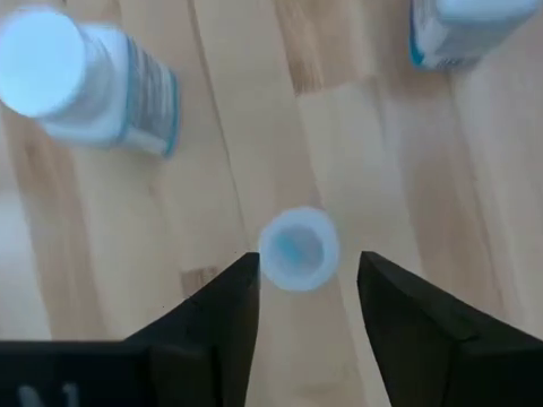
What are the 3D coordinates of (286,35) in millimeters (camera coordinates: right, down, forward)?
(8, -91, 198)

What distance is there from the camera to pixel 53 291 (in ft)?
0.73

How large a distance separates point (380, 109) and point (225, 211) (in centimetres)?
9.9

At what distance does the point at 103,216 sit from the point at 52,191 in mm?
37

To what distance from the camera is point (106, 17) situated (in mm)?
215

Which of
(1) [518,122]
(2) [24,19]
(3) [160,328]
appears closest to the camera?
(3) [160,328]

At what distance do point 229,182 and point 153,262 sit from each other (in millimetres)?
64

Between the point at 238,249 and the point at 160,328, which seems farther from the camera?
the point at 238,249

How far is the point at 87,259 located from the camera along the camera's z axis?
0.22 m

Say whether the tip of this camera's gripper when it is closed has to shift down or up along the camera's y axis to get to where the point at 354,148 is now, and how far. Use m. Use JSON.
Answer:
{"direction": "up", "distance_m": 0.048}

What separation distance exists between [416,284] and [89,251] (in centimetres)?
19.7

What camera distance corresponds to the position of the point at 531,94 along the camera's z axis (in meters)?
0.18

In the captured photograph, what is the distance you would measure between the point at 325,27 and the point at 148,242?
6.05 inches

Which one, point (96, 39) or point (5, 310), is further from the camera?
point (5, 310)

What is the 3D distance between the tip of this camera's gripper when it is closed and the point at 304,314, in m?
0.10

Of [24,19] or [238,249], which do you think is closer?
[24,19]

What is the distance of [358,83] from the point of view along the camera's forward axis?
19.2 cm

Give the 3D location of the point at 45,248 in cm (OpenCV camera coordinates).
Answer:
(-13.7, 2.7, 22.3)

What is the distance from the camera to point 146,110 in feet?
0.56

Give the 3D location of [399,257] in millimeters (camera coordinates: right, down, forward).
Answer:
(67, 28, 189)

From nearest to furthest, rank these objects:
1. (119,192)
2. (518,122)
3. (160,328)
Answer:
1. (160,328)
2. (518,122)
3. (119,192)

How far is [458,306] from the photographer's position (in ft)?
0.23

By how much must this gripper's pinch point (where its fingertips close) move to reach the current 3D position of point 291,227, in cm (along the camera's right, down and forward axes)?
(-0.5, -1.0, 3.4)

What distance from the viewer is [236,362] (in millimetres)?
72

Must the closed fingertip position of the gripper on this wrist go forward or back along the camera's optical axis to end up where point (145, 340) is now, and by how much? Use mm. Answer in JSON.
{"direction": "back", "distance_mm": 52}

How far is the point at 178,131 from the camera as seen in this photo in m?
0.21

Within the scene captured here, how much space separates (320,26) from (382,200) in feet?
0.32
